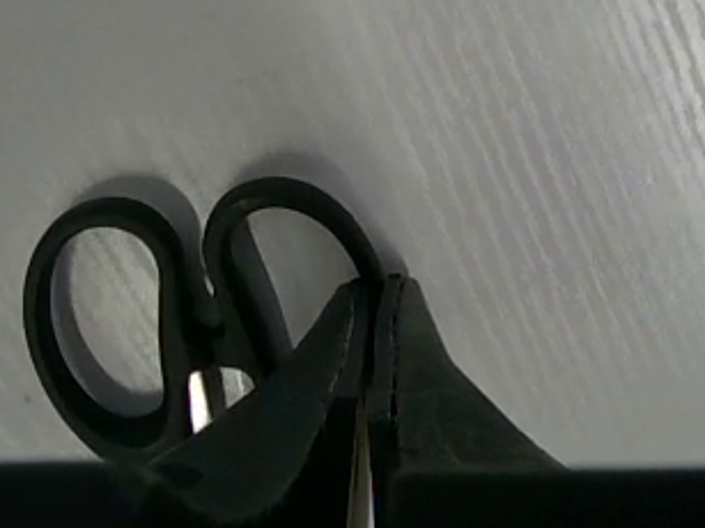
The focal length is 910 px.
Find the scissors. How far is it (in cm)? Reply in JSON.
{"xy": [217, 311], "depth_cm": 14.7}
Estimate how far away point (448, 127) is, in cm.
14.0
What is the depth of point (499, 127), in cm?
14.0
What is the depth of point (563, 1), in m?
0.135
